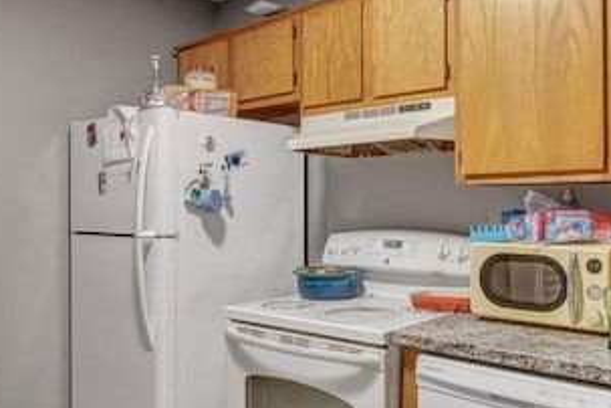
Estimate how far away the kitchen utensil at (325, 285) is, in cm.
227.5
